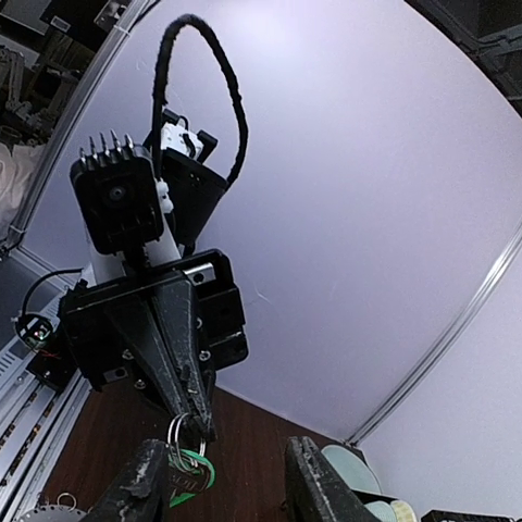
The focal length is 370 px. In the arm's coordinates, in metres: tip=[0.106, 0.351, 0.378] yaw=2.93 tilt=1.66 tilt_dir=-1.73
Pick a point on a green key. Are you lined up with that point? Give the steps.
Green key: pixel (188, 483)
Going straight down, the gripper lands: below the picture
Gap right in the picture ~ 0.009 m
Gap up in the picture ~ 0.017 m
Picture right, in the arm's axes = (cos(yaw), sin(yaw)) = (cos(2.93), sin(2.93)) = (-0.978, 0.210)
Picture up, in the arm's axes = (-sin(yaw), cos(yaw)) = (-0.210, -0.978)
Move = gap right * picture right + gap up * picture up = 0.009 * (-0.978, 0.210) + 0.017 * (-0.210, -0.978) = (-0.012, -0.015) m
New position = tip + move = (0.106, 0.351) + (-0.012, -0.015) = (0.094, 0.336) m
Length of the move = sqrt((-0.012)**2 + (-0.015)**2) = 0.019 m
Lined up (within 0.02 m)? 0.019 < 0.02, so yes
